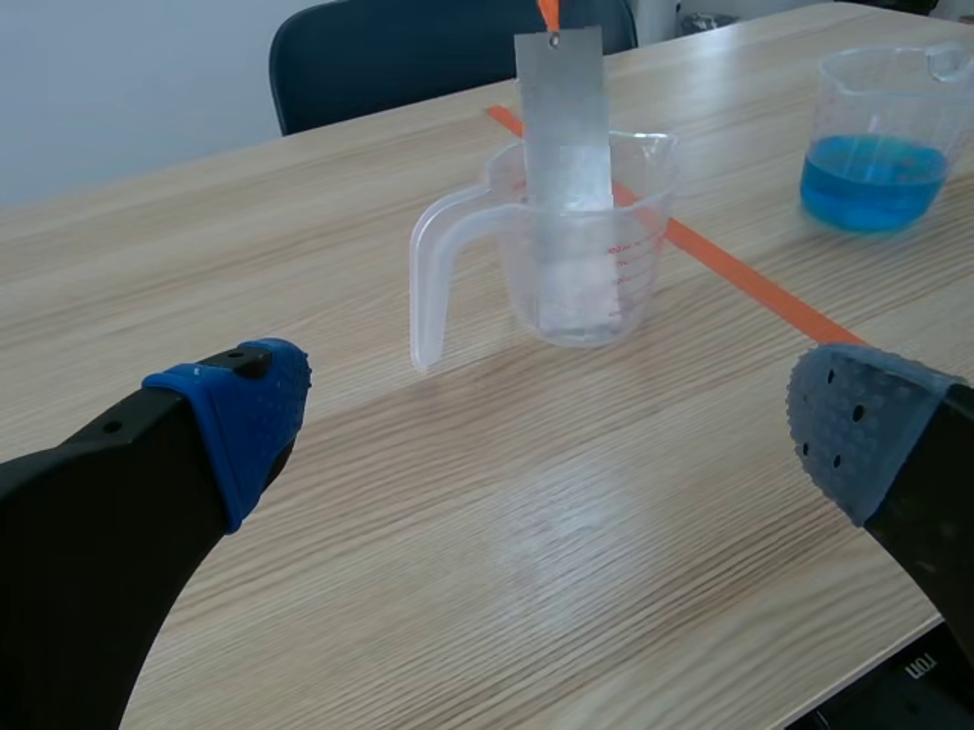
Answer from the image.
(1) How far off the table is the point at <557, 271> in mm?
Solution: 52mm.
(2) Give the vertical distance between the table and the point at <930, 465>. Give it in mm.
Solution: 143mm.
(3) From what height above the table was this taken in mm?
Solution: 210mm.
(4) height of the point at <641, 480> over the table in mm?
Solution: 0mm.
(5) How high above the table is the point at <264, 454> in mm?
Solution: 135mm.
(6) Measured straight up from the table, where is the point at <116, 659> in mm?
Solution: 141mm.
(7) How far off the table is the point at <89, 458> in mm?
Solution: 162mm.
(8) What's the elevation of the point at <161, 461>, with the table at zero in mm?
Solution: 152mm.
